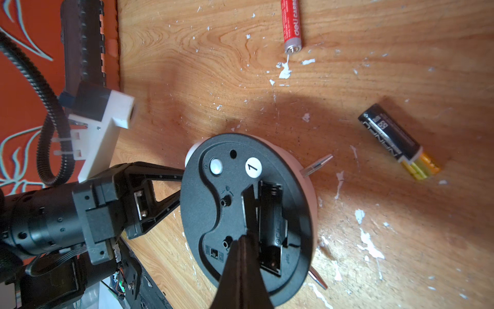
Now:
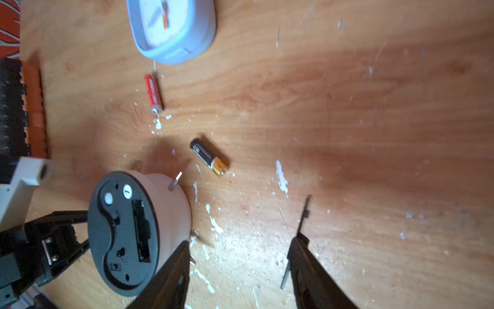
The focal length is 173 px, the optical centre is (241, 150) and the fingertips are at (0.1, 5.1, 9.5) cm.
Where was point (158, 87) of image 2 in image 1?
[300, 10]
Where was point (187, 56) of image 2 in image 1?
out of view
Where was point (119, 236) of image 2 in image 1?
[227, 221]
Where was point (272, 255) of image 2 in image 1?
out of view
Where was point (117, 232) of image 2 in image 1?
[225, 214]
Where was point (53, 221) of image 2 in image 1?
[143, 174]
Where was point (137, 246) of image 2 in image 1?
[256, 245]
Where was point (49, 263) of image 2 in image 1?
[139, 217]
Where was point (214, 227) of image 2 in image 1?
[364, 245]
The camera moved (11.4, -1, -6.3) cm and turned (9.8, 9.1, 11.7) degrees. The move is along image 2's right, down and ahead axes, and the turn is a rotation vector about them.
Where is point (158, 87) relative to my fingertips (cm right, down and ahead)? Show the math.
In image 1: (300, 10)
Lens distortion: small
Without the rotation = (300, 10) rotated by (-9.8, -9.1, -11.7) degrees = (244, 51)
Parallax in x = 244 − 158 = 86 px
Pixels from centre = 244 − 241 = 3 px
Depth = (focal length × move right − pixels from centre × move ahead) / parallax = (173 × 11.4 − 3 × (-6.3)) / 86 = (1972.2 − (-18.9)) / 86 = 1991.1 / 86 = 23.2 cm
Right of the camera ≈ -11.1 cm
Down from the camera ≈ -7.9 cm
Offset = (right, down, depth) − fingertips = (-11.1, -7.9, 23.2) − (0.1, 5.1, 9.5) = (-11.2, -13.0, 13.7) cm
Between the fingers? no
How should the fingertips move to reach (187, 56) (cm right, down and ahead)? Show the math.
In image 1: out of view, so can't triangulate
Depth by eye ≈ 19.7 cm
Right of the camera ≈ -6.1 cm
Down from the camera ≈ -10.0 cm
Offset = (right, down, depth) − fingertips = (-6.1, -10.0, 19.7) − (0.1, 5.1, 9.5) = (-6.2, -15.1, 10.2) cm
Between the fingers? no
